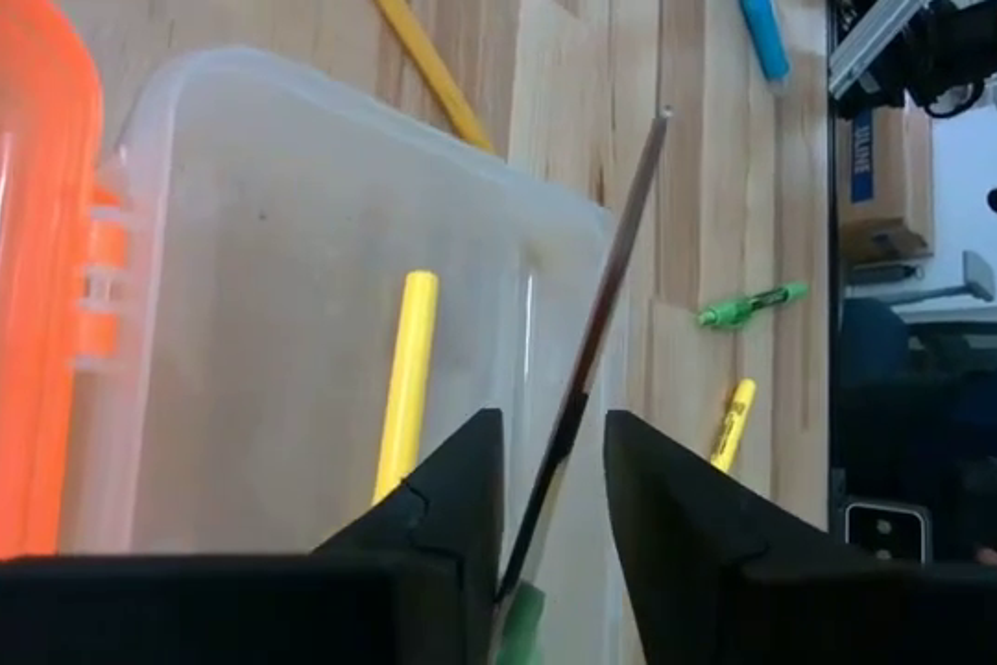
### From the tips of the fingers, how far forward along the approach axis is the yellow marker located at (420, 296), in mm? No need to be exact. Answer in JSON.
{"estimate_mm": 58}

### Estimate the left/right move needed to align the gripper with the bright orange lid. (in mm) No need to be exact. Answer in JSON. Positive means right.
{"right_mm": -92}

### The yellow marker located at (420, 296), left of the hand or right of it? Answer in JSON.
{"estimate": "left"}

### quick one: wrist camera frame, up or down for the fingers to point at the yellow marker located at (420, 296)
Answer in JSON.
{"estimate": "up"}

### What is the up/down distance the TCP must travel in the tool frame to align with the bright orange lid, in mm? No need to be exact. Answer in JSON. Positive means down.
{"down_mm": -63}

